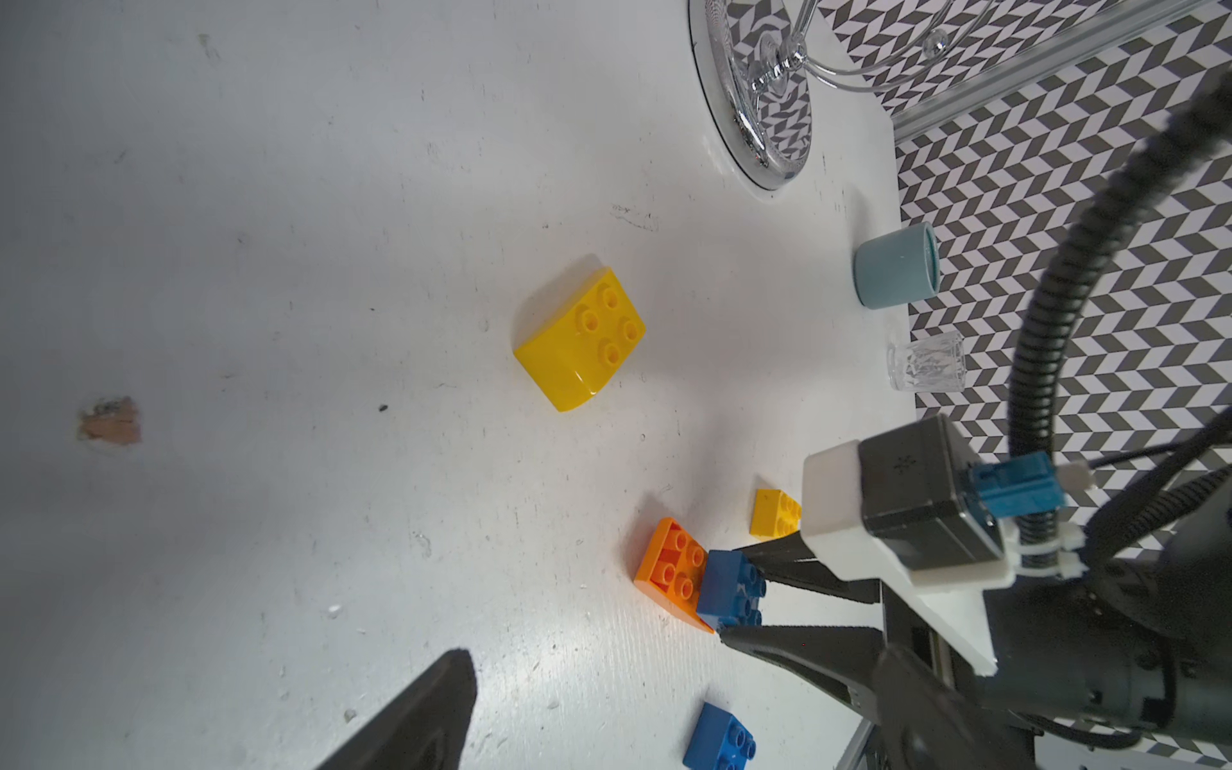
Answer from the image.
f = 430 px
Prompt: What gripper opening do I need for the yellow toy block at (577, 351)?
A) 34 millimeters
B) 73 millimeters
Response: A) 34 millimeters

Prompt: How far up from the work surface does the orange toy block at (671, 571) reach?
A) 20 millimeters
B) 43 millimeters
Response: A) 20 millimeters

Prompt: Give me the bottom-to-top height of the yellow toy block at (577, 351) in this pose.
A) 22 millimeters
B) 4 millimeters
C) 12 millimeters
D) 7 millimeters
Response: A) 22 millimeters

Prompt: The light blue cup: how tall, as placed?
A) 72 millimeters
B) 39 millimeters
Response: A) 72 millimeters

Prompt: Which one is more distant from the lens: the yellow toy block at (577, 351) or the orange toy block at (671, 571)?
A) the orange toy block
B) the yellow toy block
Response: A) the orange toy block

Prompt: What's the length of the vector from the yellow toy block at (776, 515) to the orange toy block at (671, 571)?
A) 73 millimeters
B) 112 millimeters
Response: B) 112 millimeters

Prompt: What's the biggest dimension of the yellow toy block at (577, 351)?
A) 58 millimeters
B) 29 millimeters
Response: A) 58 millimeters

